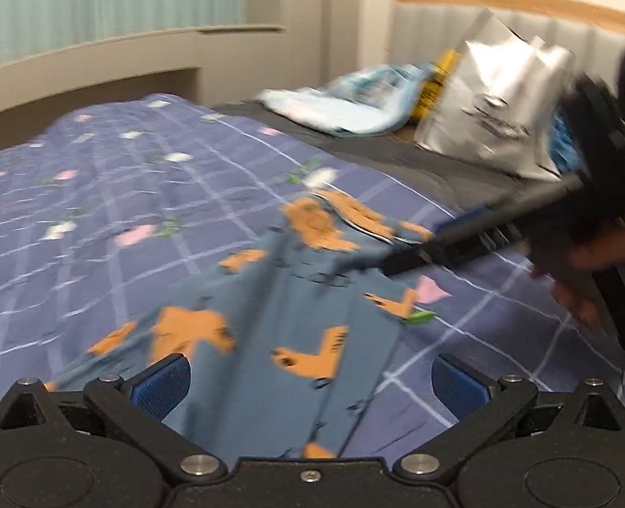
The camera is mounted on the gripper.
Determine the distance from the silver bag at <492, 121> to the purple checked bedspread at <81, 221>. About 29.0 in.
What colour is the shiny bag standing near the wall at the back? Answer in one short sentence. The shiny bag is silver.
If I drew a straight line from point <244, 361> to point <16, 308>, how long would it be? About 10.0 in.
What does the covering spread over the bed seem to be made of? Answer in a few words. Woven fabric
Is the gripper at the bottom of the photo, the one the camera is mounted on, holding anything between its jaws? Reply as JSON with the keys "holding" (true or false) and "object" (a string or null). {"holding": false, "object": null}
Find the real distance, not the image one, between point <136, 260> and point <105, 235>. About 3.3 in.
